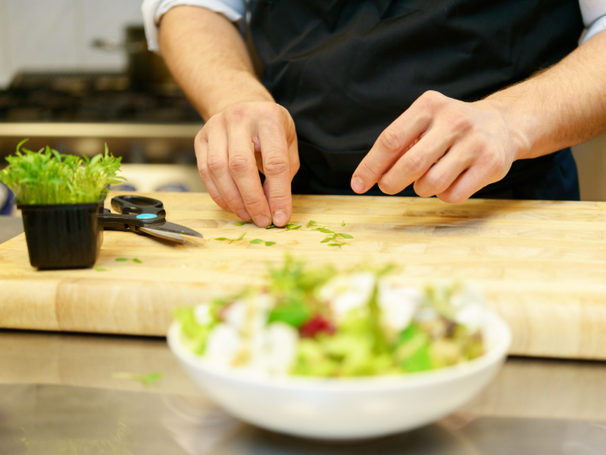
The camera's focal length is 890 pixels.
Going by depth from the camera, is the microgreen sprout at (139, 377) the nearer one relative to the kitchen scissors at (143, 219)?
yep
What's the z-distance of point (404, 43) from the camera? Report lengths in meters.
I'd estimate 1.205m.
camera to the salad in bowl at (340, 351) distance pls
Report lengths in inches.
It's roughly 21.5in from the lens.
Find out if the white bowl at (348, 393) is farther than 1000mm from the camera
nope
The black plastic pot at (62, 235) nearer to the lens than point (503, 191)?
yep
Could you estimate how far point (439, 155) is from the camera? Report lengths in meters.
It's about 0.983m away.
